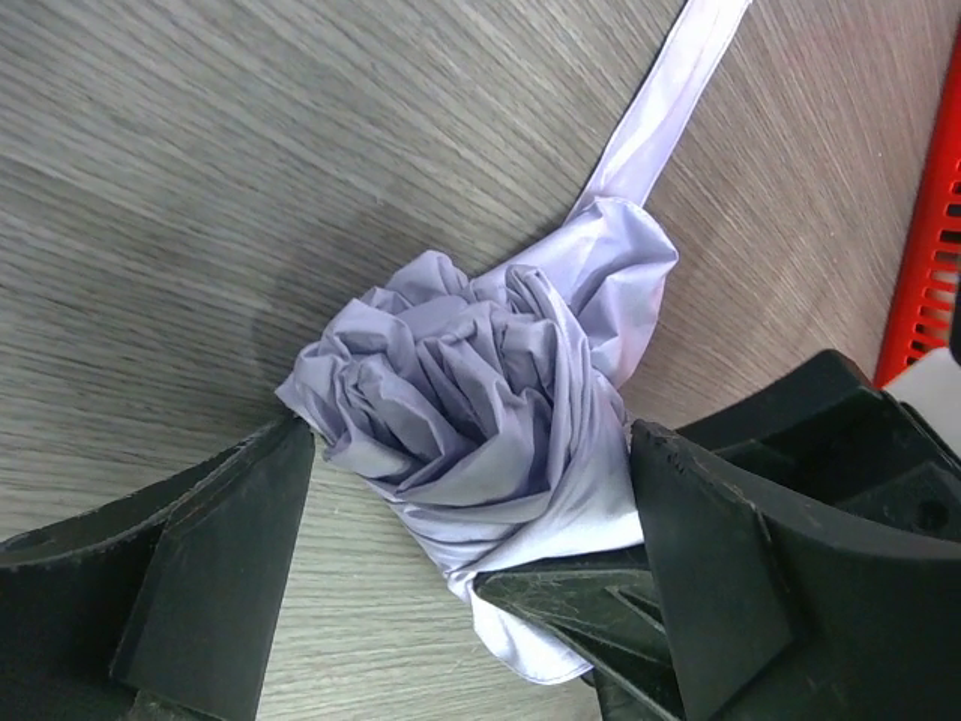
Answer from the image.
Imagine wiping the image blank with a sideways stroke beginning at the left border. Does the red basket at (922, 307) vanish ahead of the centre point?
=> no
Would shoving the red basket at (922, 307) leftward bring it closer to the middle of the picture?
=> yes
